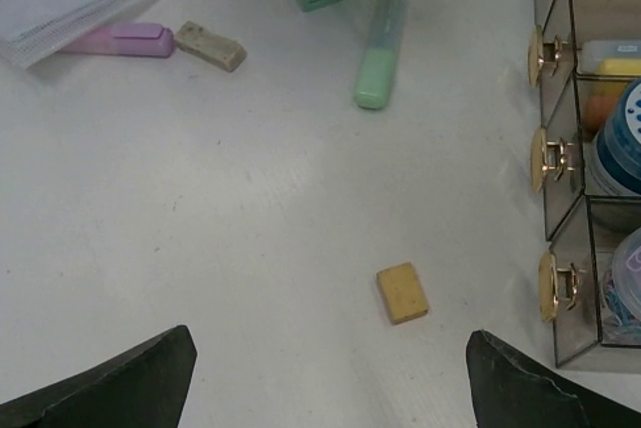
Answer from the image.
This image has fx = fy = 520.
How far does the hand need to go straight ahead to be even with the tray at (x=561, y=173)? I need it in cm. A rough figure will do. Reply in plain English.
16 cm along the approach axis.
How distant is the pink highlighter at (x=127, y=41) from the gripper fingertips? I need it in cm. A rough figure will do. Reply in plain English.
Around 36 cm, I'd say.
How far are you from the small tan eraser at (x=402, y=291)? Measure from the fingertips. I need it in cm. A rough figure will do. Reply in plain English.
Approximately 16 cm.
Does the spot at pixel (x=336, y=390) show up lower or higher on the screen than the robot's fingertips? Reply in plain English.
The spot at pixel (x=336, y=390) is lower in the photo.
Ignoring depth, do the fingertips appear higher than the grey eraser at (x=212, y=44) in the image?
No.
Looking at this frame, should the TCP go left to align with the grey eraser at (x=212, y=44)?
yes
